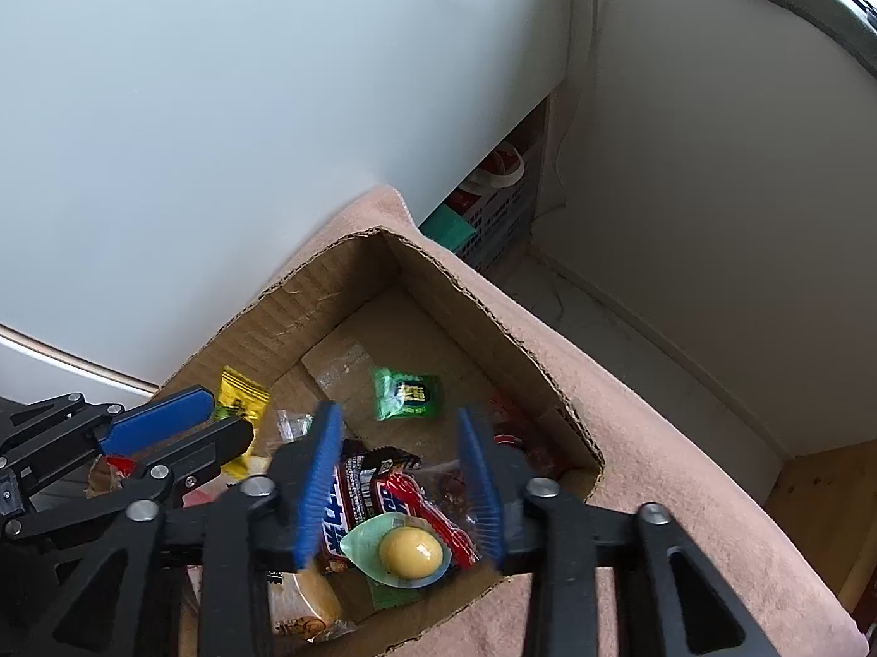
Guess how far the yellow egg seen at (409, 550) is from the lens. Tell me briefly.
Roughly 0.151 metres.
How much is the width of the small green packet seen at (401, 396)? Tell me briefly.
That'd be about 0.024 metres.
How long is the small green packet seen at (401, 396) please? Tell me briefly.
It's about 0.035 metres long.
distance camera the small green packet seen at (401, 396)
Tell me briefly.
That's 0.206 metres.
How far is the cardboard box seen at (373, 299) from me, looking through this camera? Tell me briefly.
Roughly 0.241 metres from the viewpoint.
